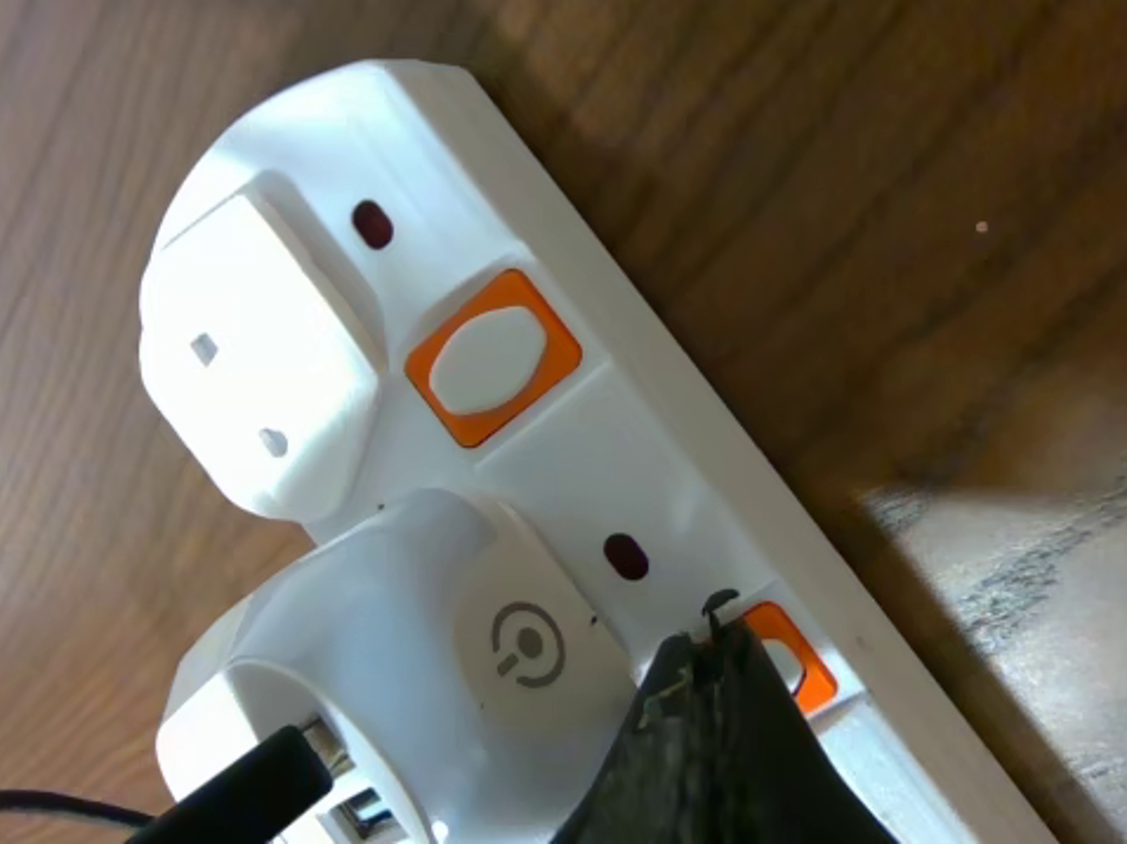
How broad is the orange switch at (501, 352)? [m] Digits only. 0.015
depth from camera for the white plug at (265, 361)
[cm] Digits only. 11.1
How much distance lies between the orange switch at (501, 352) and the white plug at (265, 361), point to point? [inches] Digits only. 1.5
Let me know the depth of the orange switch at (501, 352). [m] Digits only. 0.100
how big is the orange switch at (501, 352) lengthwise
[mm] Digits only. 21
